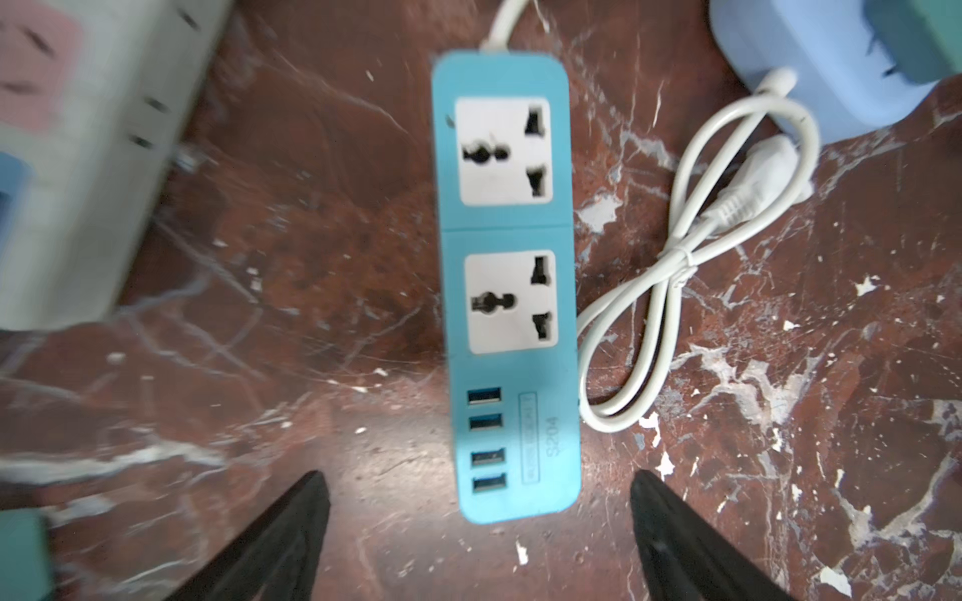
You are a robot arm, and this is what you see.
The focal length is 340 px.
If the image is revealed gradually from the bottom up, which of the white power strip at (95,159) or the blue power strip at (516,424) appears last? the white power strip
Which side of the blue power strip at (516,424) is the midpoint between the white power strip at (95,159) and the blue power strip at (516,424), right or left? left
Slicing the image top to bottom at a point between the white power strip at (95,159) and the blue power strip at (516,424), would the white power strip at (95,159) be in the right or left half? left
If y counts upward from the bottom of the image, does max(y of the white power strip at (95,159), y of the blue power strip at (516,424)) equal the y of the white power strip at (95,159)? yes
